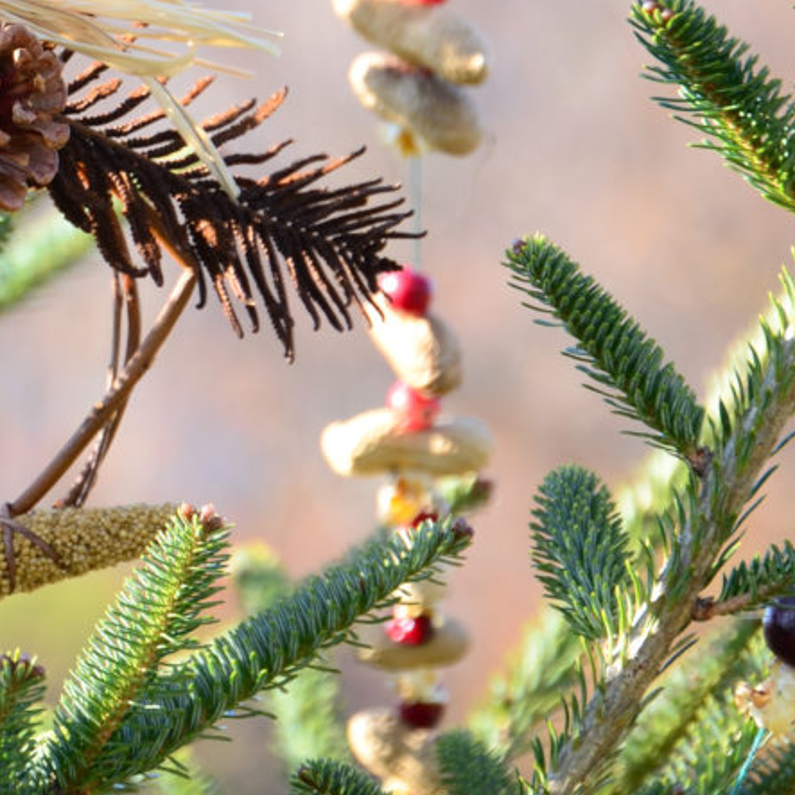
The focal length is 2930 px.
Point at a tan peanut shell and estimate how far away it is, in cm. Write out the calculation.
Location: (404, 445)
Opposite edges: (322, 445), (492, 447)
Size in the image = √((492 - 322)² + (447 - 445)²) = 170 px
True size ≈ 4.5 cm
Depth = focal length × true size / size in the image = 2930 × 4.5 / 170 = 77.6 cm
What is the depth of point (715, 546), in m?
0.58
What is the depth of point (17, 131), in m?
0.55
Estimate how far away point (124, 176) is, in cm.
58.4
